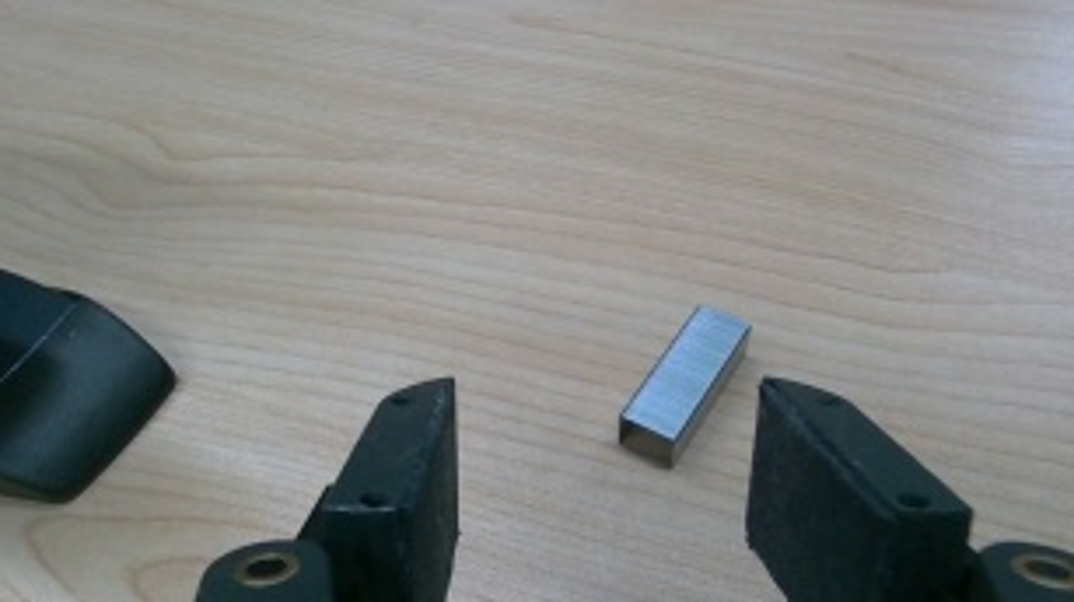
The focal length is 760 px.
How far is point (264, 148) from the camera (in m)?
0.236
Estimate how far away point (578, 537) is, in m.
0.146
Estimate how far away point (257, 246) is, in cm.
20.7
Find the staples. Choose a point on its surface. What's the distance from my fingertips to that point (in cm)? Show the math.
Where the fingertips would meet: at (601, 432), depth ~ 11.2 cm
Staples: at (687, 383), depth ~ 15.5 cm
Ahead = object depth - fingertip depth = 15.5 - 11.2 = 4.3 cm
Right of the fingertips ~ 2.1 cm
Down from the fingertips ~ -0.7 cm
Total distance = sqrt(ahead**2 + right**2 + down**2) = sqrt(4.3**2 + 2.1**2 + (-0.7)**2) = 4.8 cm
